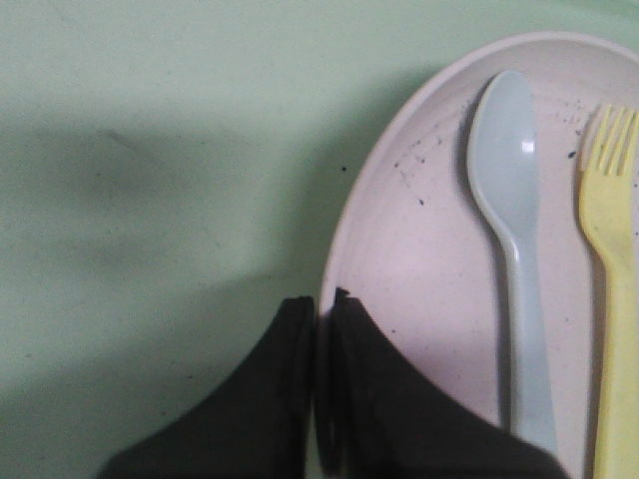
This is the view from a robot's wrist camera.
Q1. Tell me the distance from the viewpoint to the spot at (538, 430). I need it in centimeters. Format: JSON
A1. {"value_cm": 16.7}

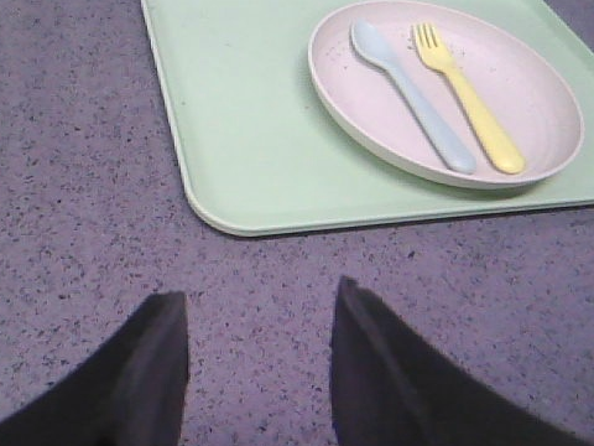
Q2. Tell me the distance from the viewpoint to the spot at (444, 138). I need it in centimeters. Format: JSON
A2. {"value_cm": 41.5}

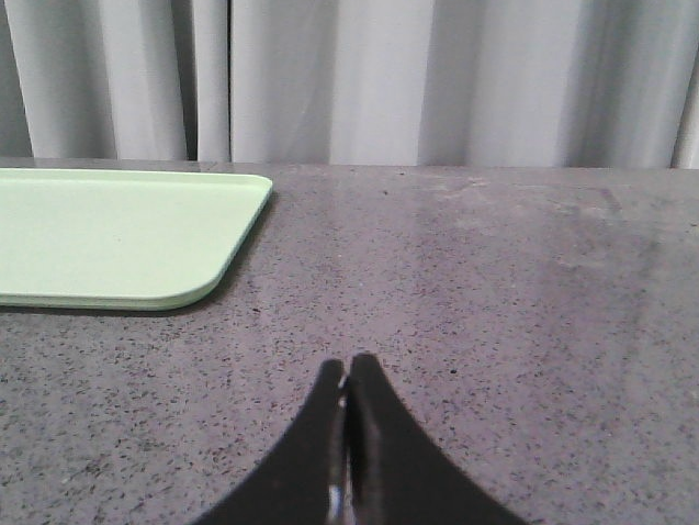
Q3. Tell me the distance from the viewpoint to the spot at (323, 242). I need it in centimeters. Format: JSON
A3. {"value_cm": 43.2}

